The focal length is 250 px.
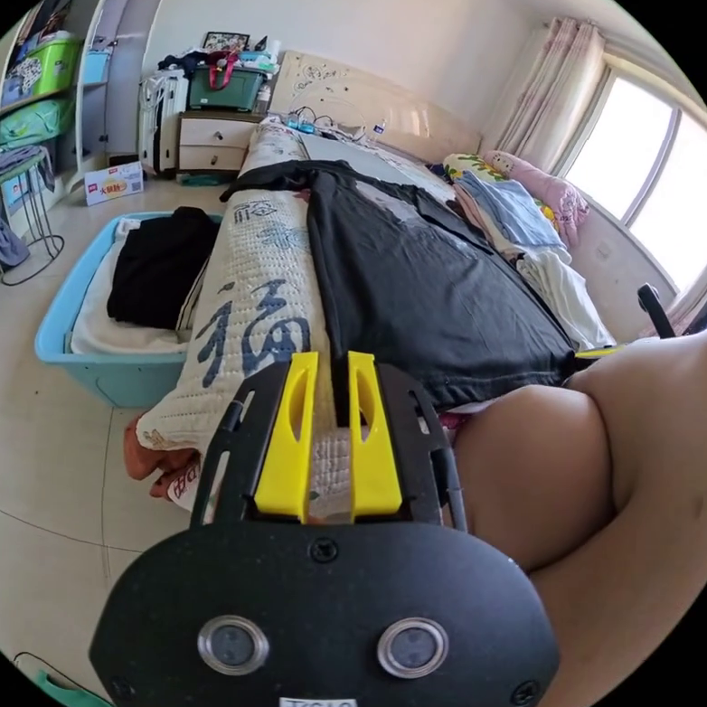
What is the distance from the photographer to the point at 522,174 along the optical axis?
1.372 metres

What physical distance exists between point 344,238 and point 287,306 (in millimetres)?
157

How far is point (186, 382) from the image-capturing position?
18.3 centimetres

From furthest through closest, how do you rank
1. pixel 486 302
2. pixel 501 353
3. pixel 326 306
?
pixel 486 302
pixel 501 353
pixel 326 306

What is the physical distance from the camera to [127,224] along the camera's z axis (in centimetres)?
53.6

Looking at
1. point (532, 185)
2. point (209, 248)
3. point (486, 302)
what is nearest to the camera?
point (486, 302)

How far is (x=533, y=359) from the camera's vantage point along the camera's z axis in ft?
1.083

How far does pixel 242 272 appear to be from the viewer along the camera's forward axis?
9.71 inches

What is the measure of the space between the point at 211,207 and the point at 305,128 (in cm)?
86.1

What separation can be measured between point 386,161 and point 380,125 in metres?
0.671

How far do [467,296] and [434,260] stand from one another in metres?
0.084

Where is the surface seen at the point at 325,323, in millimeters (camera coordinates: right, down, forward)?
(-24, -26, 217)

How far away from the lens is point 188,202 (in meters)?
1.235

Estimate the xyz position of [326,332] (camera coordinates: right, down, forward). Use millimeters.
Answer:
(-22, -18, 213)

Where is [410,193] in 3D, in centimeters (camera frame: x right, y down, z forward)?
(18.8, -50.3, 69.9)

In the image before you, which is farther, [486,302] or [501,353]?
[486,302]

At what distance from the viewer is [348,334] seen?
8.47 inches

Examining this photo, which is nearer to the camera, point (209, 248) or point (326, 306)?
point (326, 306)

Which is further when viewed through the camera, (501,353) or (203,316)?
(501,353)

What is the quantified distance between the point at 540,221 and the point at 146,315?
1286 mm

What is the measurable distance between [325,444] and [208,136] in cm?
206.7

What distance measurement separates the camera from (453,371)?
24.0cm

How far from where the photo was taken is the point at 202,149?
47.77 inches
